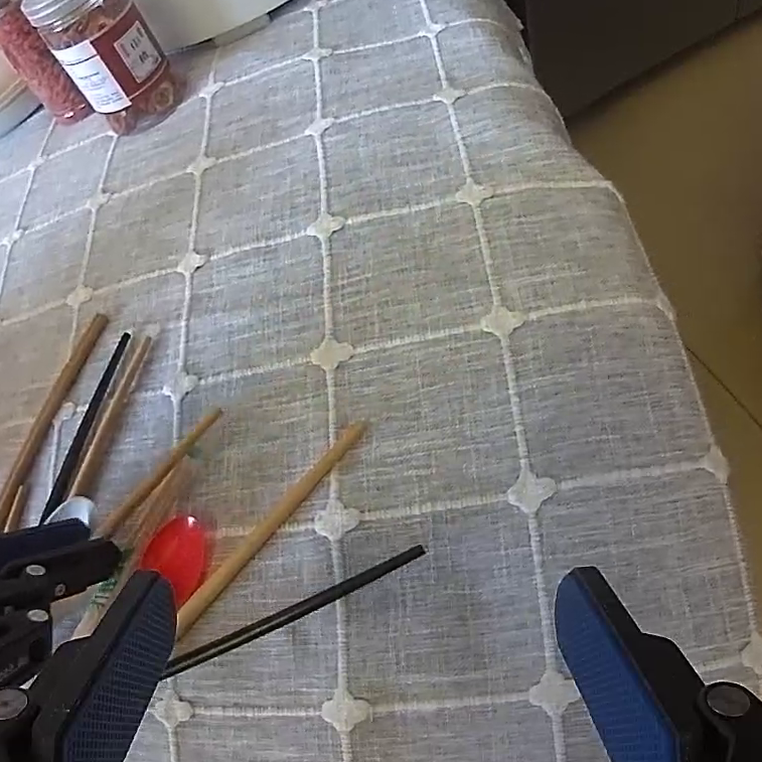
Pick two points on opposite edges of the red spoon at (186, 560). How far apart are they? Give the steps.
Physical size: about 2.6 cm
Endpoints: (157, 531), (204, 578)
Apparent size = sqrt((204 - 157)^2 + (578 - 531)^2) = 66 px
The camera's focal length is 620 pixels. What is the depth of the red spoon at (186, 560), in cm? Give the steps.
Depth = focal length * physical size / apparent size = 620 * 2.6 / 66 = 24.4 cm
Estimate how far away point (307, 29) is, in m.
0.347
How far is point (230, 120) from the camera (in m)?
0.333
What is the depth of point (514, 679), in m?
0.186
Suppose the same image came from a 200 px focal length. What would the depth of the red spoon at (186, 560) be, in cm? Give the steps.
Depth = focal length * physical size / apparent size = 200 * 2.6 / 66 = 7.9 cm
